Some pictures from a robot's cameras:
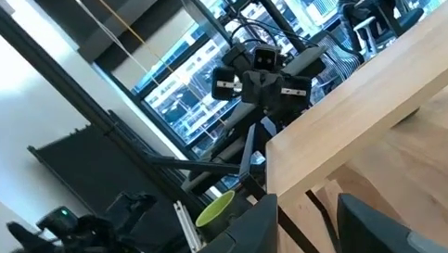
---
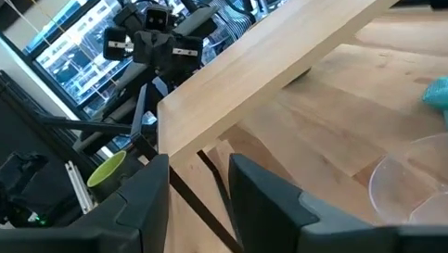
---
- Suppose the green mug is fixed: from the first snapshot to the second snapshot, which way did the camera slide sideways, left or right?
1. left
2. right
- 2
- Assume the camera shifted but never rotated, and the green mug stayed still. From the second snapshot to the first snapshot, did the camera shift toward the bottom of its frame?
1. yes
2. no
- 2
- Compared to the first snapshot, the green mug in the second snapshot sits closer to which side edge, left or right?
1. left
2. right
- 1
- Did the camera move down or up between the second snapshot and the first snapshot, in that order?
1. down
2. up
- 2
